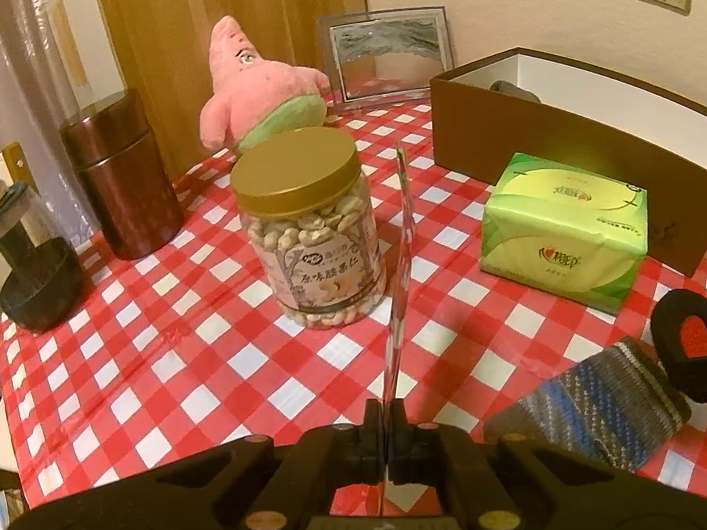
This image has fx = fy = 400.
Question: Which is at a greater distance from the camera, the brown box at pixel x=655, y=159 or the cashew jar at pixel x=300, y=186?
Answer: the brown box

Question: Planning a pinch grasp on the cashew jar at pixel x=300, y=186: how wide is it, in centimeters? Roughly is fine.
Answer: ~9 centimeters

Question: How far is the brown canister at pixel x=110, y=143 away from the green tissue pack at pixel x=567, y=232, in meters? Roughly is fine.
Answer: ~0.46 meters

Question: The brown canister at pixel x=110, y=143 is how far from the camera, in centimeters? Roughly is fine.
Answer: ~33 centimeters

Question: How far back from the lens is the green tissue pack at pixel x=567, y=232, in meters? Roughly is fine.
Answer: ~0.27 meters

